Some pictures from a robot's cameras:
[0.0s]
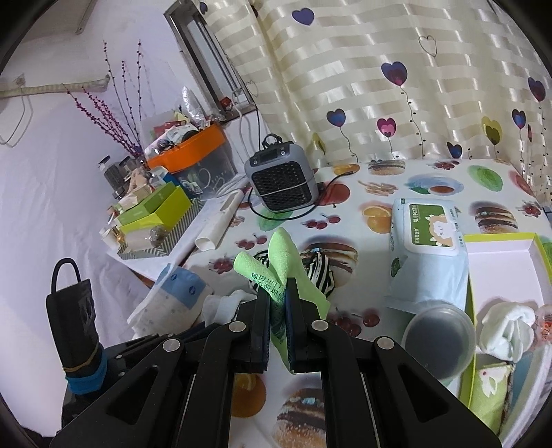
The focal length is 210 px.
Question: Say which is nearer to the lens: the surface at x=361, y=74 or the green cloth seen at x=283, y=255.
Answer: the green cloth seen at x=283, y=255

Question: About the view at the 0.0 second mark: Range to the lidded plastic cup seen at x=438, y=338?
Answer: approximately 11.6 cm

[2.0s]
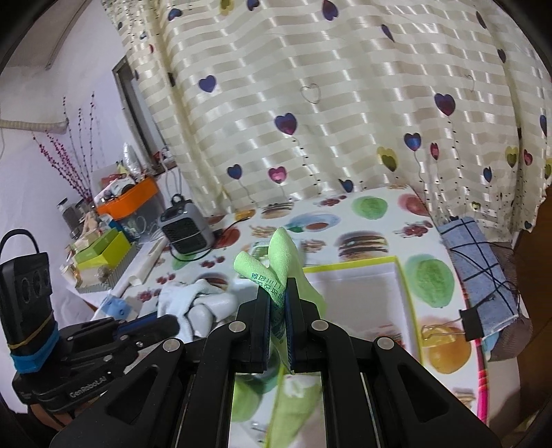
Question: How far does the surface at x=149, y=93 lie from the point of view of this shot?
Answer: approximately 44.8 cm

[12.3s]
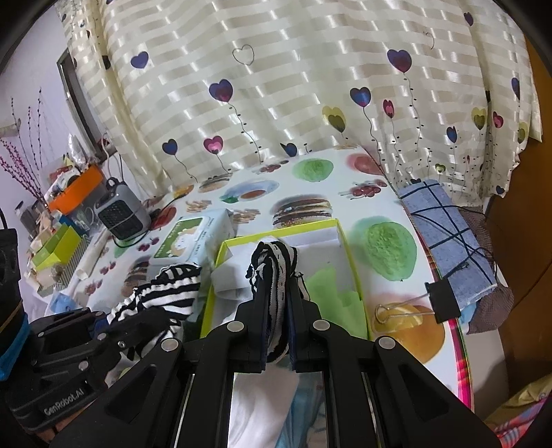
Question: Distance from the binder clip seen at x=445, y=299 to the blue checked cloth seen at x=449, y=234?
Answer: approximately 33.7 cm

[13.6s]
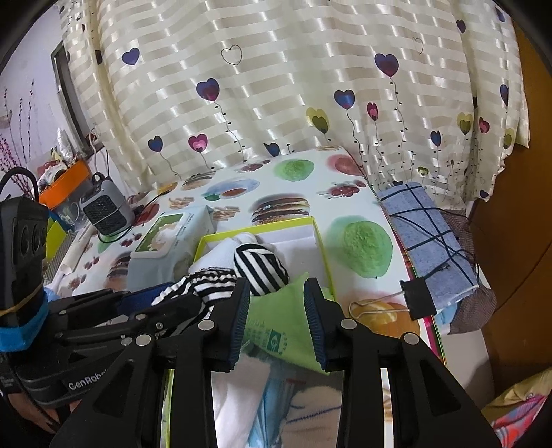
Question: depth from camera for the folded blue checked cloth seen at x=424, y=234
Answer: approximately 42.8 cm

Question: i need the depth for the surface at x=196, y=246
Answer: approximately 26.6 cm

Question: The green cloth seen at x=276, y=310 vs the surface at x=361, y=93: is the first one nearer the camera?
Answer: yes

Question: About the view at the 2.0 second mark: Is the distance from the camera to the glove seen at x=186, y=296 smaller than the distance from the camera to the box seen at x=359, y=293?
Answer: yes

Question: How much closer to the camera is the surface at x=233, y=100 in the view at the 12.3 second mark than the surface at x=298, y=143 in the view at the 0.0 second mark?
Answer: 8.9 cm

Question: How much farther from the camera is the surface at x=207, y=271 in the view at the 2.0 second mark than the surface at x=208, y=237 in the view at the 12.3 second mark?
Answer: 19.7 cm

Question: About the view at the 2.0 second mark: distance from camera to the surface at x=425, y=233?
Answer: approximately 32.3 cm

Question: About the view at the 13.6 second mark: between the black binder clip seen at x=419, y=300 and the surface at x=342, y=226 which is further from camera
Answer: the surface at x=342, y=226

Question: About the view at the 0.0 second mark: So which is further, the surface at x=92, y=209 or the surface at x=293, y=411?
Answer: the surface at x=92, y=209

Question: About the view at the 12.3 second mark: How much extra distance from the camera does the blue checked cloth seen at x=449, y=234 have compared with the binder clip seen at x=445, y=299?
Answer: approximately 22.5 cm

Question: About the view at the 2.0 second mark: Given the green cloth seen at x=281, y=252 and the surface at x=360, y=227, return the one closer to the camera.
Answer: the green cloth seen at x=281, y=252

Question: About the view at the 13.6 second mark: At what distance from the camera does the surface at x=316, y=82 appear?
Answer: approximately 38.9 cm

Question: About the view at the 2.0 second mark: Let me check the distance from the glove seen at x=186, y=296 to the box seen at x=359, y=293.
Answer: approximately 23.6 cm

